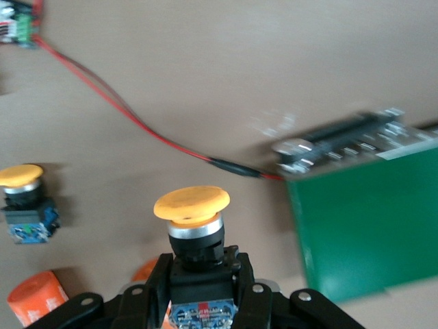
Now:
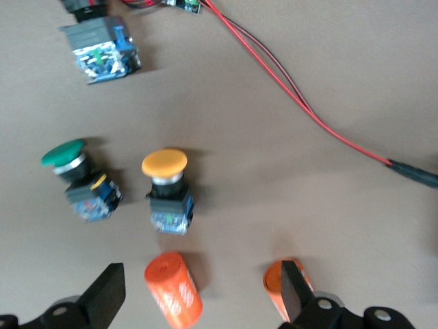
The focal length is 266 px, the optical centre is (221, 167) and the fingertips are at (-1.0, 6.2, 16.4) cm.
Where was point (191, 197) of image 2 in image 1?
[54, 208]
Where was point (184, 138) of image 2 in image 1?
[39, 154]
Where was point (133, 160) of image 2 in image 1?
out of view
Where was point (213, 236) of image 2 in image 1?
[83, 246]
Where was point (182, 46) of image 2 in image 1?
[25, 75]
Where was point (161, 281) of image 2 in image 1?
[25, 300]
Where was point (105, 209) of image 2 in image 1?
out of view
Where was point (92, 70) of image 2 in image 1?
out of view
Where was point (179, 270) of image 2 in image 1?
[46, 285]
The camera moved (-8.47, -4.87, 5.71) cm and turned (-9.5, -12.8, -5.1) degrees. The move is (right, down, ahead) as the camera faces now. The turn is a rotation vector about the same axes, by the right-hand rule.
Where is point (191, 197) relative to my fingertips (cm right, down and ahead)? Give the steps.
Same point in image 1: (54, 208)
Lens distortion: small
With the camera's turn undone = (54, 208) rotated by (9.5, 12.8, 5.1) degrees = (128, 151)
Disparity in x = 128 - 191 = -63 px
Pixels from centre = 128 - 221 = -93 px
Depth = (focal length * move right - pixels from centre * move ahead) / disparity = (266 * (-8.47) - (-93) * 5.71) / (-63) = (-2253.02 - (-531.03)) / (-63) = -1721.99 / (-63) = 27.3 cm
Right of the camera = (x - centre x) * depth / focal length = (191 - 221) * 27.3 / 266 = -3.1 cm
Down from the camera = (y - centre y) * depth / focal length = (197 - 167) * 27.3 / 266 = 3.1 cm
From the fingertips = (right, down, depth) - fingertips = (-3.1, 3.1, 27.3) - (-1.0, 6.2, 16.4) = (-2.1, -3.1, 10.9) cm
Would the fingertips close on that exact spot? no
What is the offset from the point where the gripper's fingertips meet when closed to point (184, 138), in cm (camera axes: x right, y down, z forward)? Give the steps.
Same point in image 1: (39, 154)
Lens distortion: small
With the camera's turn undone = (39, 154) rotated by (9.5, 12.8, 5.1) degrees = (116, 101)
Disparity in x = 116 - 184 = -68 px
Pixels from centre = 116 - 221 = -105 px
Depth = (focal length * move right - pixels from centre * move ahead) / disparity = (266 * (-8.47) - (-105) * 5.71) / (-68) = (-2253.02 - (-599.55)) / (-68) = -1653.47 / (-68) = 24.3 cm
Right of the camera = (x - centre x) * depth / focal length = (184 - 221) * 24.3 / 266 = -3.4 cm
Down from the camera = (y - centre y) * depth / focal length = (138 - 167) * 24.3 / 266 = -2.6 cm
From the fingertips = (right, down, depth) - fingertips = (-3.4, -2.6, 24.3) - (-1.0, 6.2, 16.4) = (-2.4, -8.8, 7.9) cm
Would the fingertips close on that exact spot? no
